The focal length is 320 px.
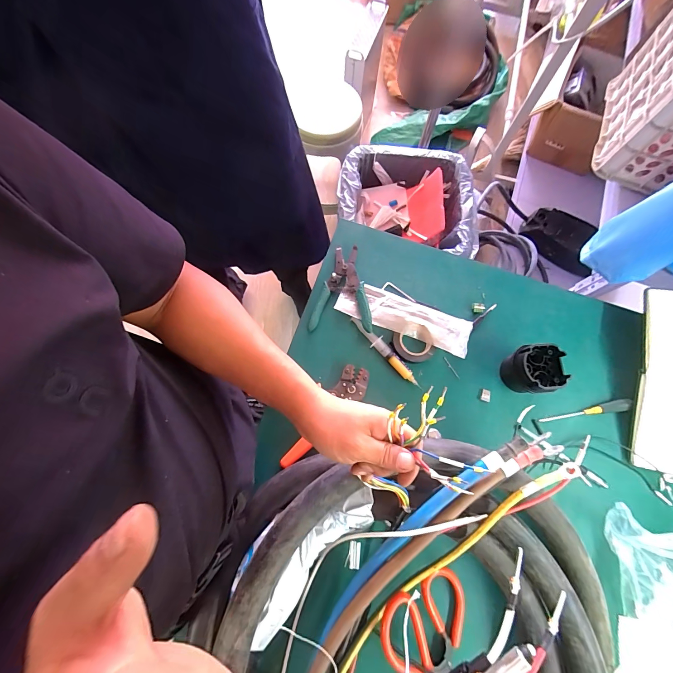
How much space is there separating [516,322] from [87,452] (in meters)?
0.594

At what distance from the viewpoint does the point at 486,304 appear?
56.3 cm

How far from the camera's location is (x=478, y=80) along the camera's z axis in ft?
6.225

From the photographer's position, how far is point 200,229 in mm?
613

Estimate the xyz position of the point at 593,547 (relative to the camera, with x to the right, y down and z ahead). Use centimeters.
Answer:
(39.1, 32.2, 48.7)

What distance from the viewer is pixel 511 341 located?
0.548 metres

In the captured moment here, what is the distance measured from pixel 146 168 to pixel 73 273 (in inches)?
15.78

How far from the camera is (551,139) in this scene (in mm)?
1552

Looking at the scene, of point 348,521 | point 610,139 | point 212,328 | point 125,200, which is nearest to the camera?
point 125,200

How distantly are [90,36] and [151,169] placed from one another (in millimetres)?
164

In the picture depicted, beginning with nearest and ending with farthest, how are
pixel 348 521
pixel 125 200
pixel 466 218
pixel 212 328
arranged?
pixel 125 200 < pixel 212 328 < pixel 348 521 < pixel 466 218

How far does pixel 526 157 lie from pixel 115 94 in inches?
80.10

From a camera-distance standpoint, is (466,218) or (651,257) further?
(466,218)

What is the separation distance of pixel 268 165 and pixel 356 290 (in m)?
0.263

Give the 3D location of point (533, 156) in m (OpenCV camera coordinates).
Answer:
(1.088, -0.993, 1.764)

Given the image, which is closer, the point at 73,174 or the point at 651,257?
the point at 73,174

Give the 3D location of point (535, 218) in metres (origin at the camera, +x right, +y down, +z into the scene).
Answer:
(0.869, -0.513, 1.397)

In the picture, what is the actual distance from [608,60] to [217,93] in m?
1.983

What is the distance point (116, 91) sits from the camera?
38.2cm

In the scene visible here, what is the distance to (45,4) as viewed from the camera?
1.000 ft

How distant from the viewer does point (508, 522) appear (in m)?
0.411

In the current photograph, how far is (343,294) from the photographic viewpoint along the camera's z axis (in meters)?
0.548

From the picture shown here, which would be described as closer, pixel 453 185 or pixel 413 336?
pixel 413 336
